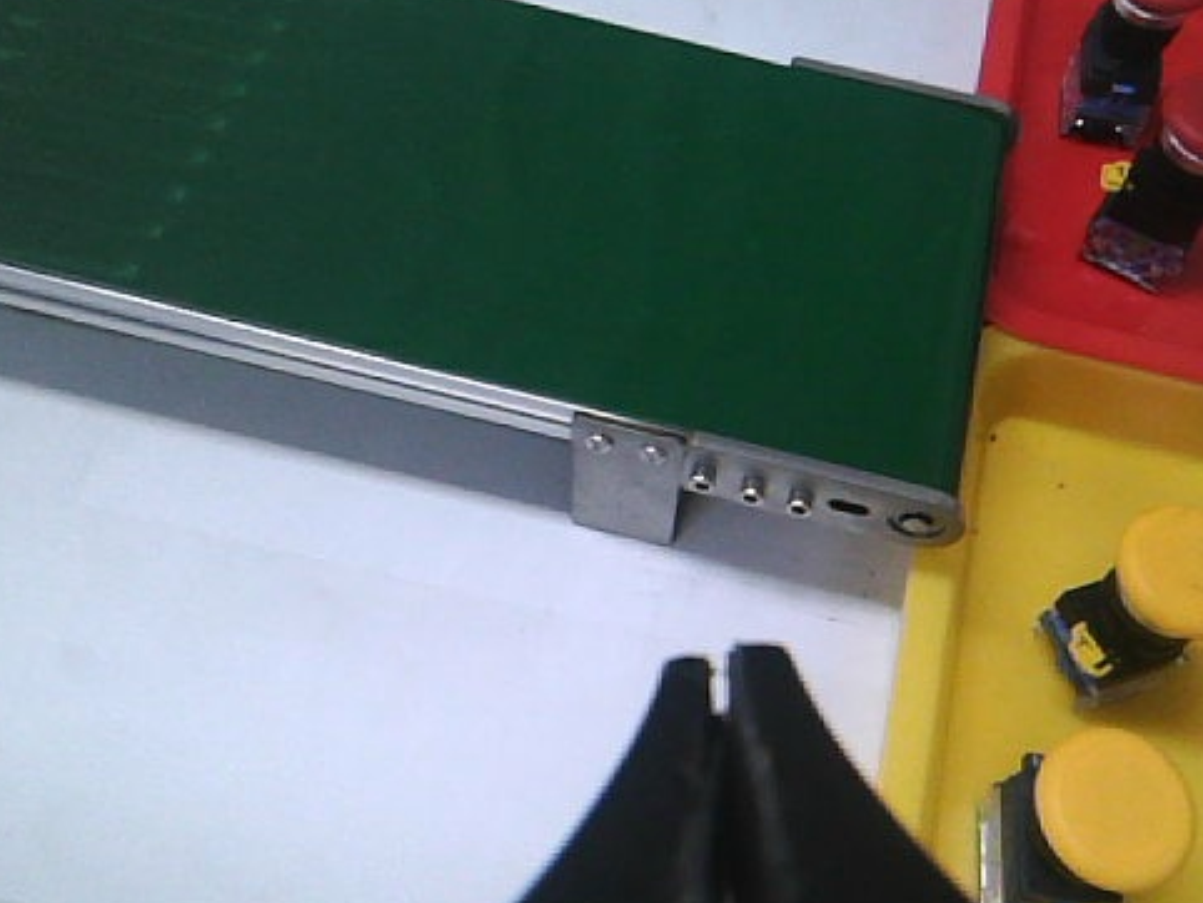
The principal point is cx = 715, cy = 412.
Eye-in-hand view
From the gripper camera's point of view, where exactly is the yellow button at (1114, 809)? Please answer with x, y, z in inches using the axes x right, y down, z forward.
(3.7, 3.7, 11.5)
